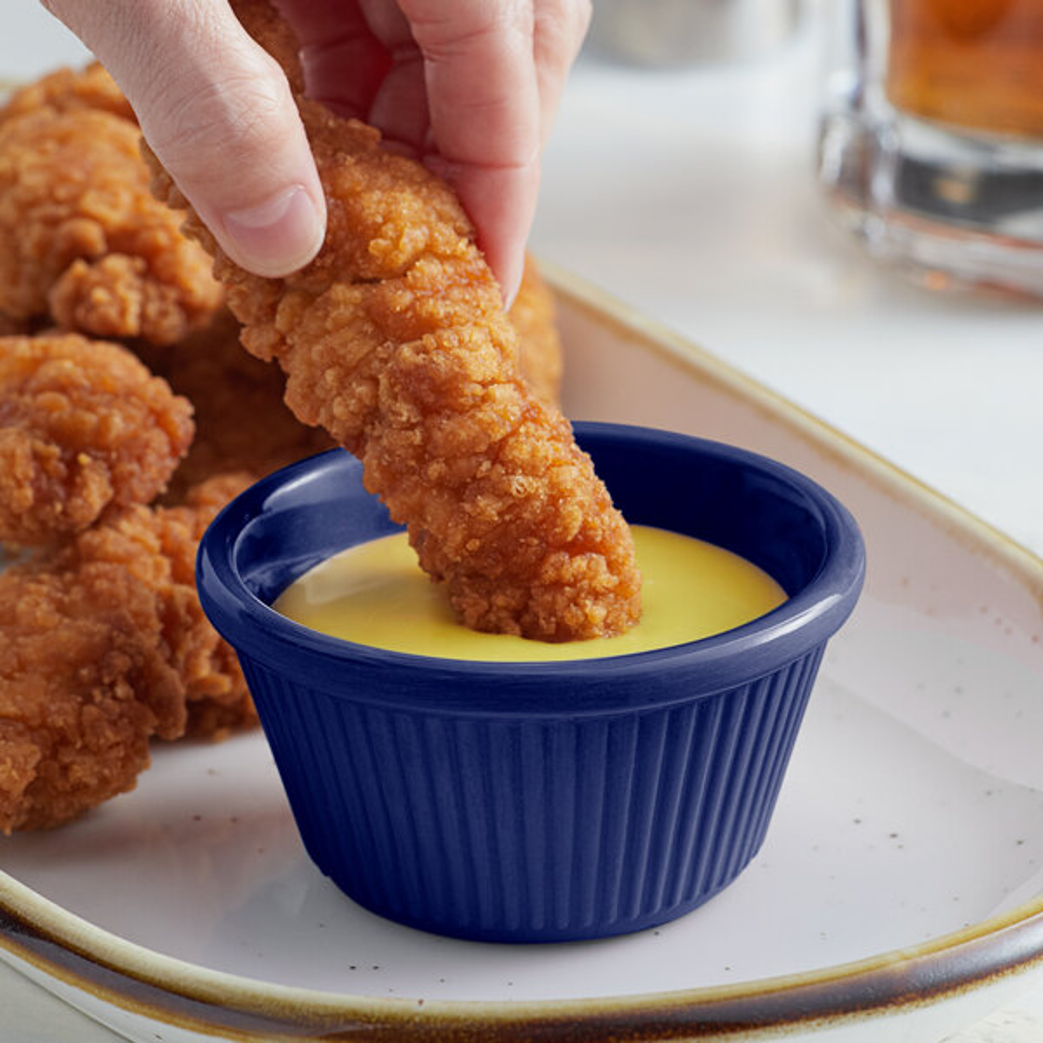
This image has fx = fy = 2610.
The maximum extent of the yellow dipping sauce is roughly 0.064 meters.
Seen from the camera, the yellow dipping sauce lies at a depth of 0.320 meters.
